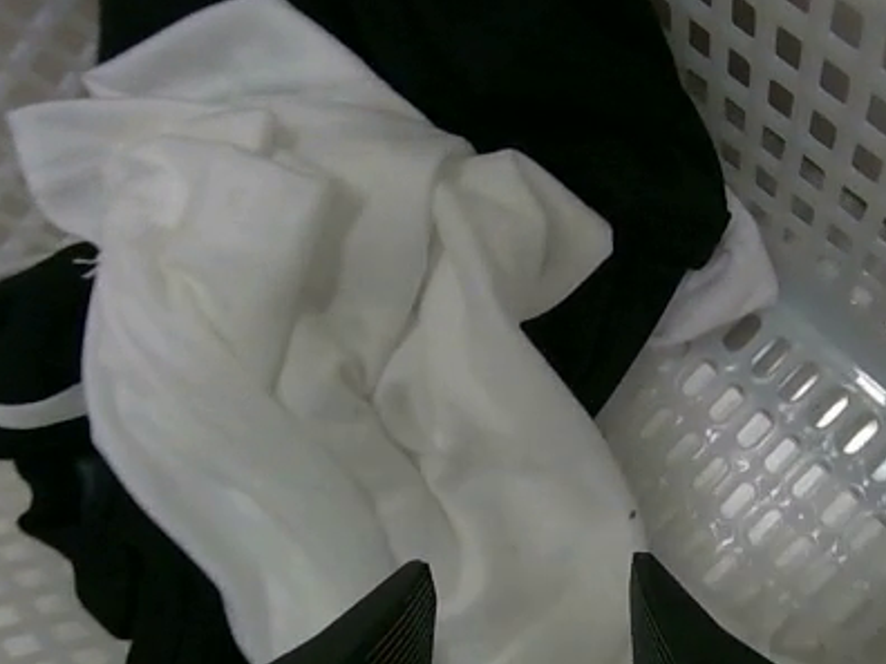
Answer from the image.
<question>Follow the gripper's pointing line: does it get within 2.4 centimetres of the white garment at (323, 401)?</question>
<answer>No.</answer>
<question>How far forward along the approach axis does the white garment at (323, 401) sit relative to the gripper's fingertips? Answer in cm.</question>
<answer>3.4</answer>
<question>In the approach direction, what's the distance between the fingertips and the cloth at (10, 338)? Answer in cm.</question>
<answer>6.4</answer>
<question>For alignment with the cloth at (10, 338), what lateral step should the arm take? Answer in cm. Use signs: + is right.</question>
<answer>-11.5</answer>
